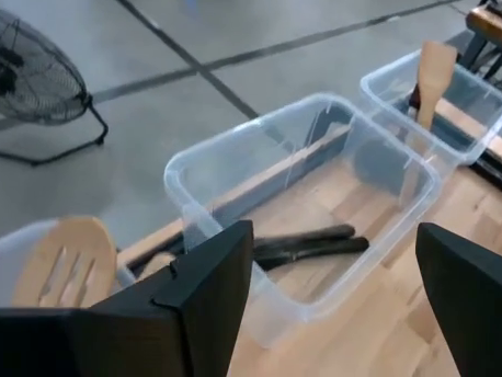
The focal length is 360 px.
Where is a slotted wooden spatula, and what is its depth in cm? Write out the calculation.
Position in the image: (60, 262)
Opposite edges: (26, 261), (116, 261)
Span in the image = 116 - 26 = 90 px
Physical span ≈ 6.0 cm
Distance = focal length · physical span / span in the image = 360 · 6.0 / 90 = 24.0 cm
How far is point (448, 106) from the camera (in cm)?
82.7
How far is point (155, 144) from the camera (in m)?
1.684
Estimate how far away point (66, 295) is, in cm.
22.4
